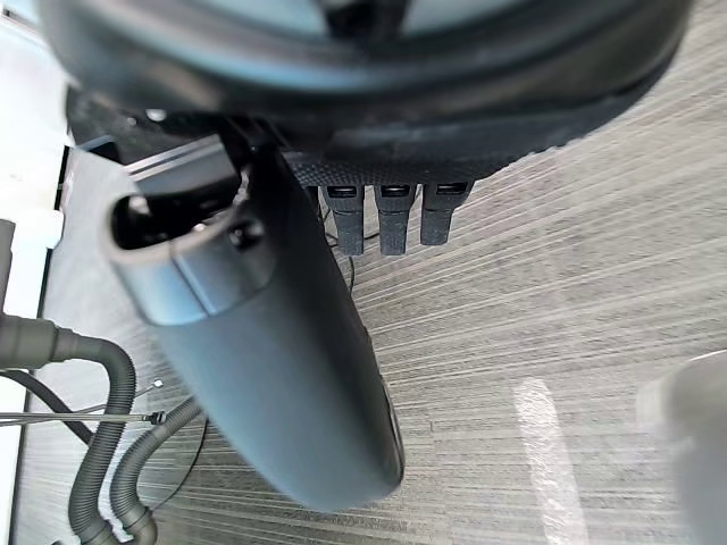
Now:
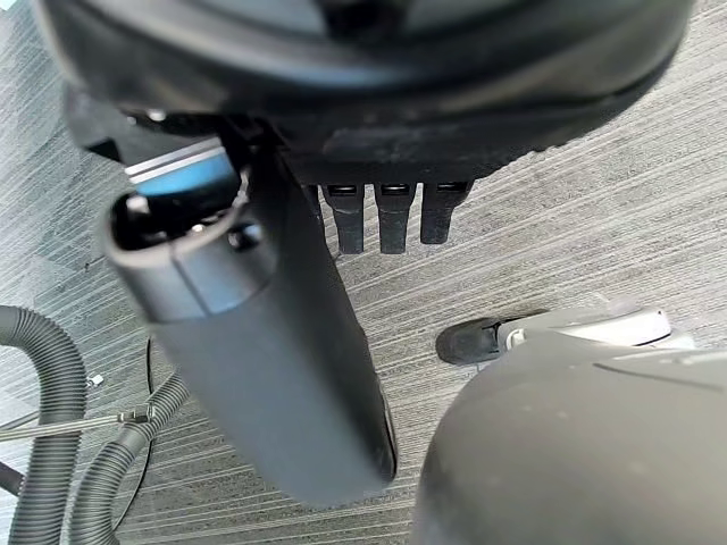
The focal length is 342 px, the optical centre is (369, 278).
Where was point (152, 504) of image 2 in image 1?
[199, 480]
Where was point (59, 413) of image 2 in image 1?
[116, 408]
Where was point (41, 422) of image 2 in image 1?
[105, 413]
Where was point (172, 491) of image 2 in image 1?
[212, 473]
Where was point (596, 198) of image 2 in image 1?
[548, 289]
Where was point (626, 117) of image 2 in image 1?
[585, 214]
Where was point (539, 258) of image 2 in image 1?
[492, 337]
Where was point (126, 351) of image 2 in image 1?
hidden
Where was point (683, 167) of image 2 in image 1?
[636, 269]
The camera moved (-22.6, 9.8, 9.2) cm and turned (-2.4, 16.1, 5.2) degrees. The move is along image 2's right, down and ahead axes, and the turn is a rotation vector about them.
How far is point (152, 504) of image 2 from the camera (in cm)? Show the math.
In image 1: (199, 480)
Lens distortion: small
Corrected for the turn = (199, 480) rotated by (2.4, -16.1, -5.2) degrees = (87, 521)
Disparity in x = 87 − 152 = -65 px
Pixels from centre = 87 − 369 = -282 px
Depth = (focal length × move right − pixels from centre × move ahead) / disparity = (342 × (-22.6) − (-282) × 9.2) / (-65) = (-7729.2 − (-2594.4)) / (-65) = -5134.8 / (-65) = 79.0 cm
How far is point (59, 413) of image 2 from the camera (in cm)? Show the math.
In image 1: (116, 408)
Lens distortion: small
Corrected for the turn = (116, 408) rotated by (2.4, -16.1, -5.2) degrees = (-51, 463)
Disparity in x = -51 − 59 = -110 px
Pixels from centre = -51 − 369 = -420 px
Depth = (focal length × move right − pixels from centre × move ahead) / disparity = (342 × (-22.6) − (-420) × 9.2) / (-110) = (-7729.2 − (-3864)) / (-110) = -3865.2 / (-110) = 35.1 cm
